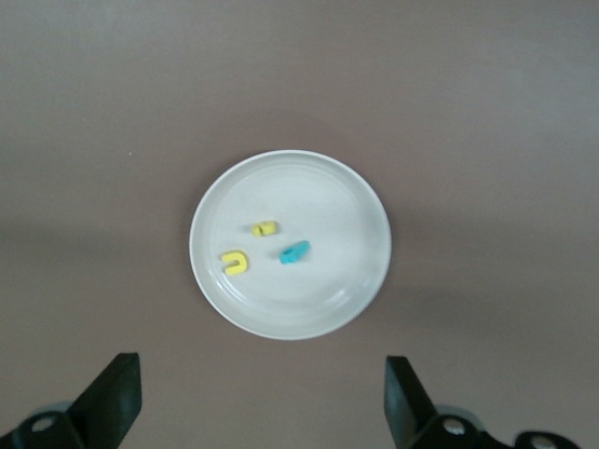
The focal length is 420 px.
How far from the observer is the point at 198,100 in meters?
0.40

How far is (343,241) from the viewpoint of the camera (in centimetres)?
43.5

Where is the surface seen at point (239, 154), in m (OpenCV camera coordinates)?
(-0.060, -0.069, 0.411)

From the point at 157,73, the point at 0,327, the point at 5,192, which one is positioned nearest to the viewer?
the point at 157,73

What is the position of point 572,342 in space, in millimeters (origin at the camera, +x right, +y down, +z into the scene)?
(313, 136, 483)

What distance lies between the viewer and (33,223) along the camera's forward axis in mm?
424

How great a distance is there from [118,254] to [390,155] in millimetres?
299

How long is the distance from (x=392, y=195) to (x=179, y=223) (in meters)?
0.22

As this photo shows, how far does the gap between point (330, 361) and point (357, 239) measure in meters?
0.15

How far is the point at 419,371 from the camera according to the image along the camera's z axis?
48.8 cm

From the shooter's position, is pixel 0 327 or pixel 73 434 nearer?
pixel 73 434

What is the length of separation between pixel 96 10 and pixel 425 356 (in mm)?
491

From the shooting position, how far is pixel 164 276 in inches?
17.53

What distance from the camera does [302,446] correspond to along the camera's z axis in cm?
51.3

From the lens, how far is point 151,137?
0.40 metres

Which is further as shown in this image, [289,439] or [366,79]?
[289,439]

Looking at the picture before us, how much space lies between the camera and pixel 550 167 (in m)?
0.42

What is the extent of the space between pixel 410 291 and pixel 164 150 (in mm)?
298

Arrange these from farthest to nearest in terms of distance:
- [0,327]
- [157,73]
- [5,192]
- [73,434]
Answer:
[0,327]
[5,192]
[157,73]
[73,434]

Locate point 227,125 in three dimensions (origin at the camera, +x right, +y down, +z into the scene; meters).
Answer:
(-0.070, -0.096, 0.403)

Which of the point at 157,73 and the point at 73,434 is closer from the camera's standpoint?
the point at 73,434

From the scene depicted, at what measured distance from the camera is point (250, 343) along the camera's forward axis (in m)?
0.47

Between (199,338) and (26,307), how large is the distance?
190 millimetres
